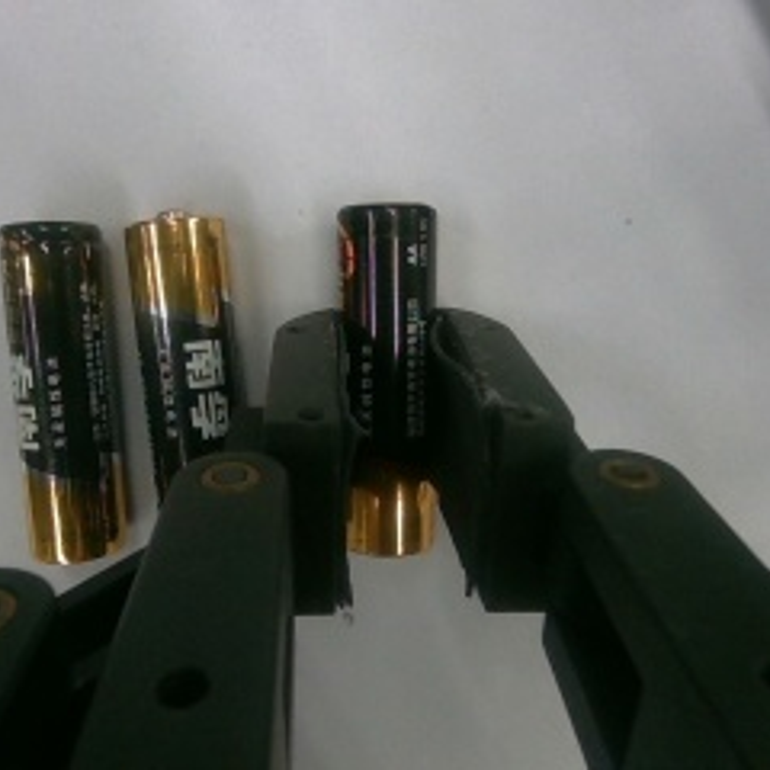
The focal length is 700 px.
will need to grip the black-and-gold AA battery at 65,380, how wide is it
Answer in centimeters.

1.4 centimeters

